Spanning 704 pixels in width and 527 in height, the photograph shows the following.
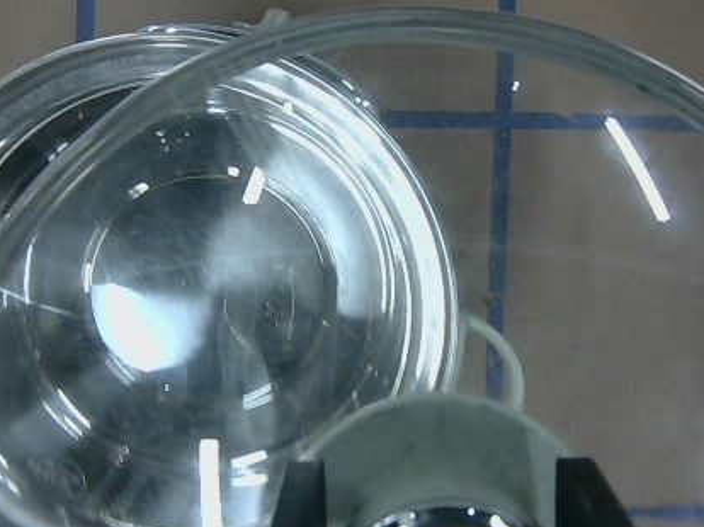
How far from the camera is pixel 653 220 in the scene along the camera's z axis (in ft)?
1.508

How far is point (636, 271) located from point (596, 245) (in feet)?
0.095

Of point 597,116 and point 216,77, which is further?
point 597,116

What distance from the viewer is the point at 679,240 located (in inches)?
18.16

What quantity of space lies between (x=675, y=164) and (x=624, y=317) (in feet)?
0.312

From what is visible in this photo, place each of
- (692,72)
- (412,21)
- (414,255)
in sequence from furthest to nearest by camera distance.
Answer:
(692,72) → (414,255) → (412,21)

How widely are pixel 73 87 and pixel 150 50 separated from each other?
1.39 inches

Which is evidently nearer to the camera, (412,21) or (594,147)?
(412,21)

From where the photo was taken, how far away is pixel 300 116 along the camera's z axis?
29.5 centimetres

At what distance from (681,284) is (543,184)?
102 millimetres

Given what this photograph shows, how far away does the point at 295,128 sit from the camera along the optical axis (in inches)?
11.80

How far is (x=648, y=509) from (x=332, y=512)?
0.391 meters

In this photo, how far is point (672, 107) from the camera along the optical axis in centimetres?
19.0

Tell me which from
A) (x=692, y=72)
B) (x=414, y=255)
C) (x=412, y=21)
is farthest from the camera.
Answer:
(x=692, y=72)

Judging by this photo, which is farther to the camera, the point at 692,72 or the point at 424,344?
the point at 692,72

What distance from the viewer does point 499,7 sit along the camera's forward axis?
0.445m

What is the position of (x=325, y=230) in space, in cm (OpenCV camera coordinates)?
(-1.1, -1.4, 33.4)

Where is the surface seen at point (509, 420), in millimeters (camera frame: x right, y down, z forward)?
(31, 31, 159)

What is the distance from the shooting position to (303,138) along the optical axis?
0.992ft

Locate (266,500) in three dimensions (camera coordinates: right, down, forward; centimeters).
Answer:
(-3.7, 10.2, 34.8)

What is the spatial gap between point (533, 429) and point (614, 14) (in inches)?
14.01

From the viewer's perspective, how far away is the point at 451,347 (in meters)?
0.343

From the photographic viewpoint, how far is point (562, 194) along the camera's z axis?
45.8cm
